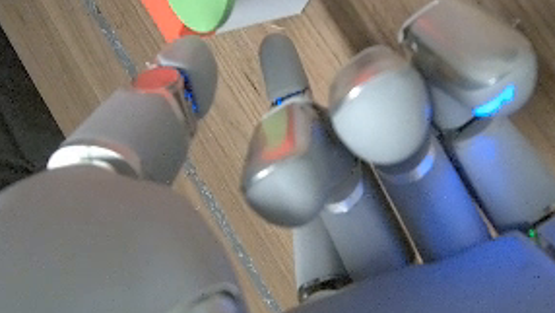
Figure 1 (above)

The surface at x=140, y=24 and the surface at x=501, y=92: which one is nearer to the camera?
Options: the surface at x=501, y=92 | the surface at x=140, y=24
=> the surface at x=501, y=92
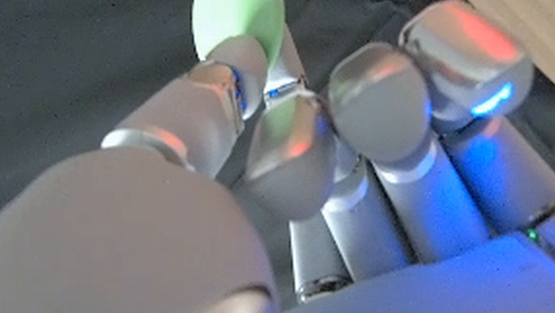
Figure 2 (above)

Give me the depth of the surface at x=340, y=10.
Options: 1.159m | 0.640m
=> 0.640m
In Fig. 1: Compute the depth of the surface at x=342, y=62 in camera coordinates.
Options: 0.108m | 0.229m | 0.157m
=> 0.229m
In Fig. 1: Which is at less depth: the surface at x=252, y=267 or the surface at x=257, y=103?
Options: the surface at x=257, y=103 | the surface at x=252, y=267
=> the surface at x=257, y=103
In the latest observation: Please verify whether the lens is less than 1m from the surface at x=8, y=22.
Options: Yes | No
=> Yes
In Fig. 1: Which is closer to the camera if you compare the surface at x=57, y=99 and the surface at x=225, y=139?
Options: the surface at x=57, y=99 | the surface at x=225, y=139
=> the surface at x=225, y=139
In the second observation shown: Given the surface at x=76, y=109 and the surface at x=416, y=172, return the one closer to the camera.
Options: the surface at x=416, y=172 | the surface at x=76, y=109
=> the surface at x=416, y=172
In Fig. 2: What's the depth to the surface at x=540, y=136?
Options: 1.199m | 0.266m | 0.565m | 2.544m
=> 0.565m
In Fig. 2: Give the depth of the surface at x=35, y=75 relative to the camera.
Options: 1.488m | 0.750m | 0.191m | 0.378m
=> 0.750m
